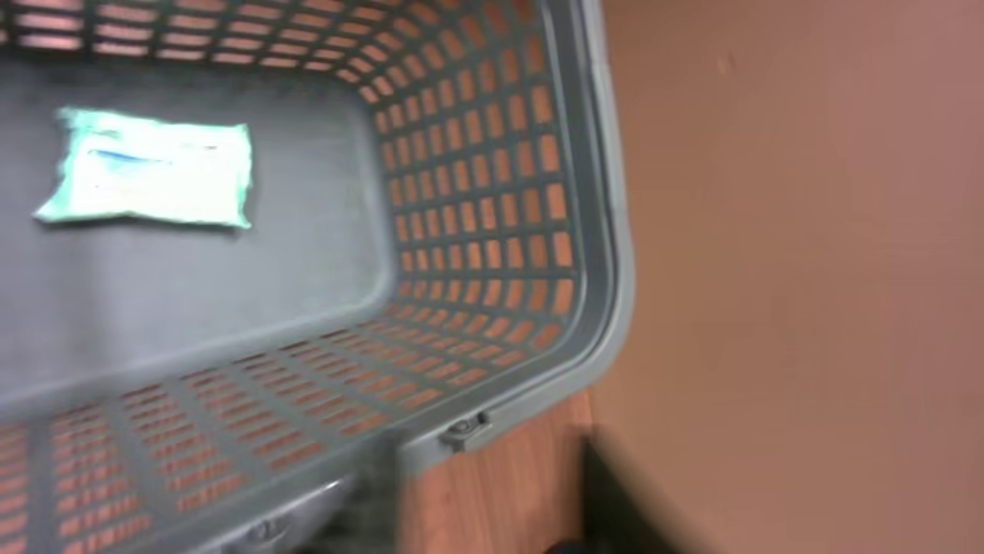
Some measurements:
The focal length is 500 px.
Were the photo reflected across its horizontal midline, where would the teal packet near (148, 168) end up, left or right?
left

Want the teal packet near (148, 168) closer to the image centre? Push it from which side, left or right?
left

